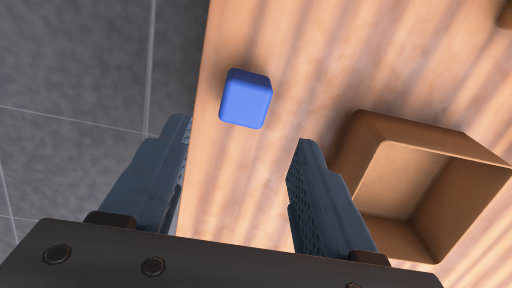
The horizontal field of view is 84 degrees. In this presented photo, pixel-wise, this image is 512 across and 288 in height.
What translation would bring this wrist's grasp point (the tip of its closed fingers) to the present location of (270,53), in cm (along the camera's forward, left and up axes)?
(16.5, -2.4, 10.4)

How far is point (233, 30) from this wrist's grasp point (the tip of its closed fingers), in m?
0.20

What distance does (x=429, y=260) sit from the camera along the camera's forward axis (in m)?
0.38

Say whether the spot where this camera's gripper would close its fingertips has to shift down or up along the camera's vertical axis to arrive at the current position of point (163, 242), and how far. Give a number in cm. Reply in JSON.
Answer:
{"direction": "down", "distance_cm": 1.9}

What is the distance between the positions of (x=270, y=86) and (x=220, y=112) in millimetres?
59

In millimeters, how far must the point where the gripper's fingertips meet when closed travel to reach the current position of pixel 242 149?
224

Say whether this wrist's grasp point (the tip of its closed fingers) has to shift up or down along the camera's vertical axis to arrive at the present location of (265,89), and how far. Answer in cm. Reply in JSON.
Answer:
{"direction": "up", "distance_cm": 5.8}

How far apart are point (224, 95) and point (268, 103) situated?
4.6 cm

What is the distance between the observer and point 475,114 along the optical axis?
363 millimetres

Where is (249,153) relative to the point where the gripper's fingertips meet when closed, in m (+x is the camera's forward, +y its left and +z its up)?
(0.228, 0.001, -0.010)

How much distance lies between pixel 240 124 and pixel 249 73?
5.8cm

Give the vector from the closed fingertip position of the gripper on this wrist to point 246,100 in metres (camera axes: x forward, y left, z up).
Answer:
(0.138, 0.002, 0.047)

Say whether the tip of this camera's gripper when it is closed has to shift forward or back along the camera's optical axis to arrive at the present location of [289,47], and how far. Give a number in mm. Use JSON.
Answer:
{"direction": "forward", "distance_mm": 162}

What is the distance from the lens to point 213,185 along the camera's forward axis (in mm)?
405

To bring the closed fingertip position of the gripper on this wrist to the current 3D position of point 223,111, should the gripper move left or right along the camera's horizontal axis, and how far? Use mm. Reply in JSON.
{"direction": "left", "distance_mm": 26}

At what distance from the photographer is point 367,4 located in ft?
0.97

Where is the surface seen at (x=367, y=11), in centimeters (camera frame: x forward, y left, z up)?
(30.0, -11.7, 13.9)

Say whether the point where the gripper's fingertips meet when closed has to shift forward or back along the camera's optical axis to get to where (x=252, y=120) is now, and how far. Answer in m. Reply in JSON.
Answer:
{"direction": "forward", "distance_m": 0.149}

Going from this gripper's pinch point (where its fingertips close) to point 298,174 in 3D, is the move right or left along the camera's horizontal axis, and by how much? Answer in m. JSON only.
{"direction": "right", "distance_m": 0.028}

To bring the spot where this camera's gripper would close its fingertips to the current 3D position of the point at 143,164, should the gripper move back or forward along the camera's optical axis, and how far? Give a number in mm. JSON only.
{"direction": "back", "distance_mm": 54}
